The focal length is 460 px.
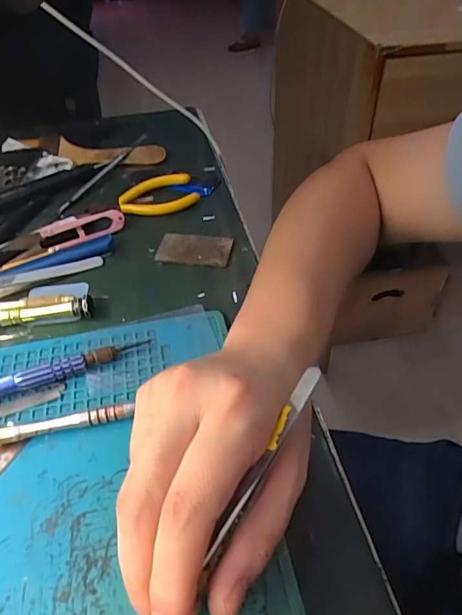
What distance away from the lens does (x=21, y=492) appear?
0.781ft

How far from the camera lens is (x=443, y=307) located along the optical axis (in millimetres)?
1243

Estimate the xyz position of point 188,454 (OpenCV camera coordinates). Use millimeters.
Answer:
(-16, 54, 169)

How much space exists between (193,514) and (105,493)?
0.326ft

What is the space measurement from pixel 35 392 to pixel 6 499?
66 mm

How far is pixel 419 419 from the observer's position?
1.220 metres

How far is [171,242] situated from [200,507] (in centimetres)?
25.7

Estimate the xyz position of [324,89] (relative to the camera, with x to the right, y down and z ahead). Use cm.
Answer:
(19.0, -44.0, 92.5)

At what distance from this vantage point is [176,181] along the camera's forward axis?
1.443 ft

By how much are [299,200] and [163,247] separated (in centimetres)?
11.5

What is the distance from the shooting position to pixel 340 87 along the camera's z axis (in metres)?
0.947

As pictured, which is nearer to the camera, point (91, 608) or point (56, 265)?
point (91, 608)

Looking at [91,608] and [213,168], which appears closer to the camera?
[91,608]

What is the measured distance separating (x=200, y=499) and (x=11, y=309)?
0.764 ft

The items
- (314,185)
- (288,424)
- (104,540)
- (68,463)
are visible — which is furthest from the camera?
(314,185)

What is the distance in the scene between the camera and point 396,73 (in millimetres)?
678

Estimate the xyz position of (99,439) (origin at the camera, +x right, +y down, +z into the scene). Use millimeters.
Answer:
(-73, 74, 256)

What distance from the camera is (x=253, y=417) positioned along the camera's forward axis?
0.173 meters

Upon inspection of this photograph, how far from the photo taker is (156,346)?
0.996 feet

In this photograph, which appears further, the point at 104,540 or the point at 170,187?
the point at 170,187

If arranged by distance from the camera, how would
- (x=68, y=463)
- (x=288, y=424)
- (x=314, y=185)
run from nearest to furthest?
(x=288, y=424), (x=68, y=463), (x=314, y=185)

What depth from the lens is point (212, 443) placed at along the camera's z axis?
16.7 cm
